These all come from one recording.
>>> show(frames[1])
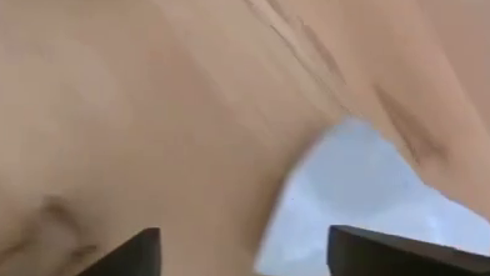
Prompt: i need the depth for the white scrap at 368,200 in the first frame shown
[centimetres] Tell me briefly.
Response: Roughly 17.0 centimeters from the viewpoint.

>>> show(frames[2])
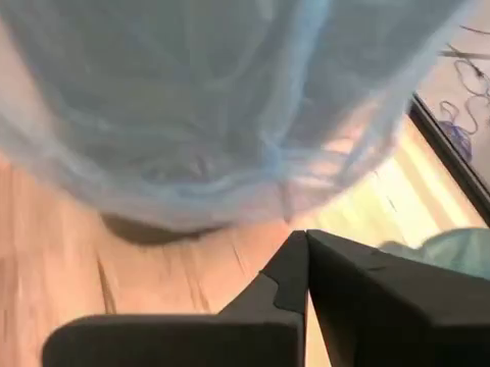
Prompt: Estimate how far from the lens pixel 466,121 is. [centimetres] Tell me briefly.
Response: 202.6 centimeters.

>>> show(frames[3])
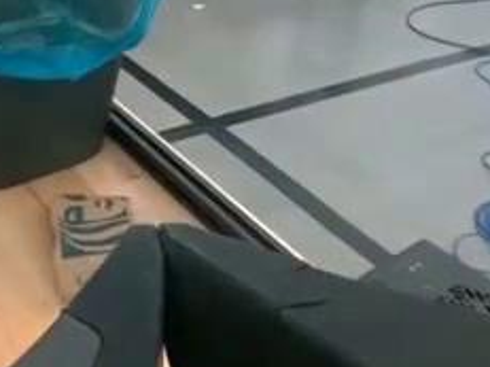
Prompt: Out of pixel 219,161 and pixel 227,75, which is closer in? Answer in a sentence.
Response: Pixel 219,161 is closest.

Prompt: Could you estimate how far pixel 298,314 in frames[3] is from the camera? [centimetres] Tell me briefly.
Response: Roughly 6.5 centimeters.

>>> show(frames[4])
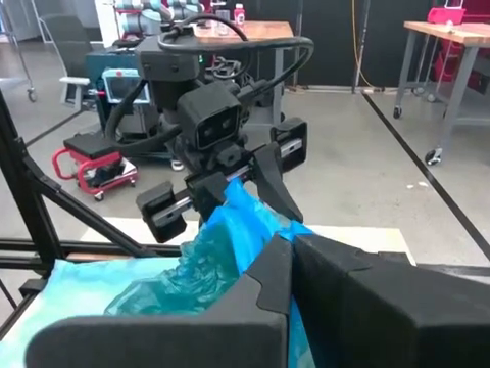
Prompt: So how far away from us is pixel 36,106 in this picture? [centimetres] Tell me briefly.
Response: Looks like 399.3 centimeters.

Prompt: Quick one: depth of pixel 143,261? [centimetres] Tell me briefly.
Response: Close to 64.8 centimeters.

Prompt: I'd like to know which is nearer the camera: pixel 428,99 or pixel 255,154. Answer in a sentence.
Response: I'd say pixel 255,154.

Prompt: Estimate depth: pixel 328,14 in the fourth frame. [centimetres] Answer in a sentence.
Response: I'd estimate 406.3 centimeters.

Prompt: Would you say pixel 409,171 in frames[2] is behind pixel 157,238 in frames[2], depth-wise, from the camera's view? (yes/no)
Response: Yes.

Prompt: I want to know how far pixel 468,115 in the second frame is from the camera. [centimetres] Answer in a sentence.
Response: It's 207.4 centimeters away.

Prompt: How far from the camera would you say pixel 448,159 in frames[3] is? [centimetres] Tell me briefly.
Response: 224.0 centimeters, roughly.

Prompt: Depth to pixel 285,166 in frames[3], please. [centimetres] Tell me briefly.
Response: About 207.4 centimeters.

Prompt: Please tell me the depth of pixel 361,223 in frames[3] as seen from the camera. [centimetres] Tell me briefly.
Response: Somewhere near 191.0 centimeters.

